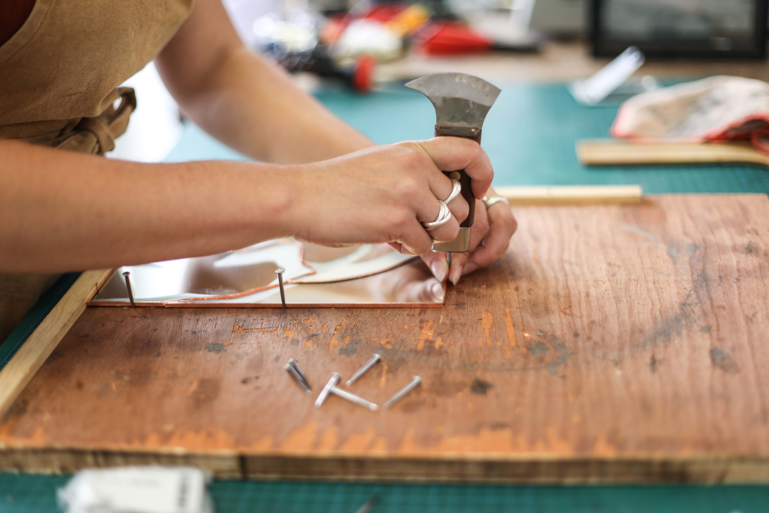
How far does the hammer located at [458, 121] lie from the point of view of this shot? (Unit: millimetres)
707

